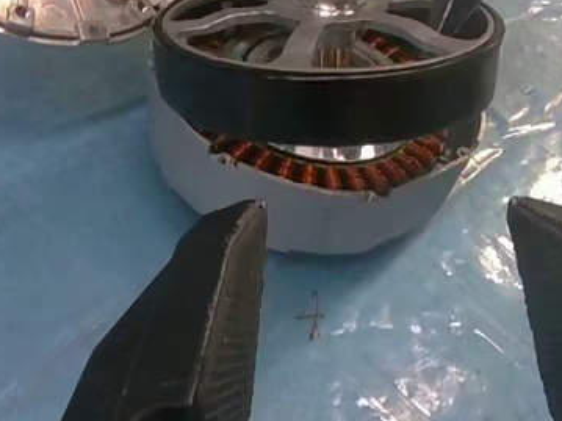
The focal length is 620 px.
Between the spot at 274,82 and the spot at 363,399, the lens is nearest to the spot at 274,82.
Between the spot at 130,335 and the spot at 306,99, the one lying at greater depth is the spot at 306,99.
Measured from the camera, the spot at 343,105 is 126 millimeters away.
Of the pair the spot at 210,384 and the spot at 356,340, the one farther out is the spot at 356,340.
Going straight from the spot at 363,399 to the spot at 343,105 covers 73 millimeters.
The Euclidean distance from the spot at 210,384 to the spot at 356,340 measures 100 millimeters.
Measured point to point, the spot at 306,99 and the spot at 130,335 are 69 millimeters apart.
